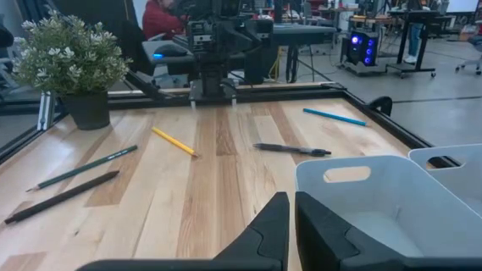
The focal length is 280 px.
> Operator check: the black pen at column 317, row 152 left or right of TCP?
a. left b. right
b
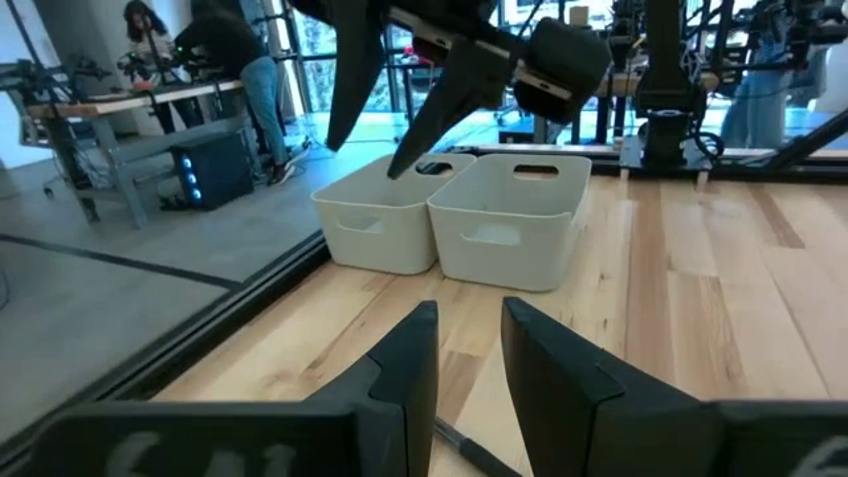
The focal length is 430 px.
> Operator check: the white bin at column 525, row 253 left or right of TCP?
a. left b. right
b
